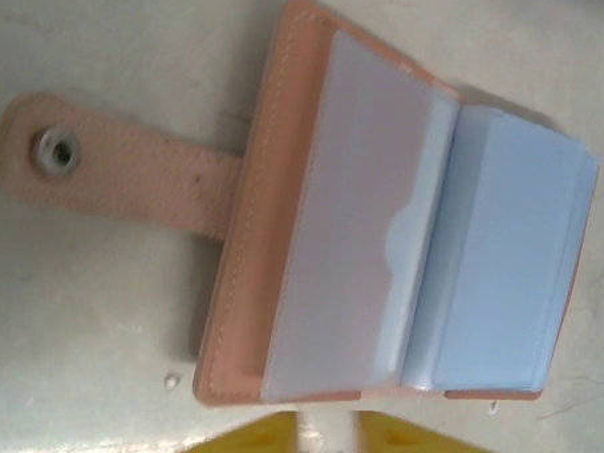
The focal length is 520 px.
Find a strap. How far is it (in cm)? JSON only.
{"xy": [63, 154], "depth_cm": 11.4}
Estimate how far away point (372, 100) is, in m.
0.14
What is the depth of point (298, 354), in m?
0.14
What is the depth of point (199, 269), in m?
0.14
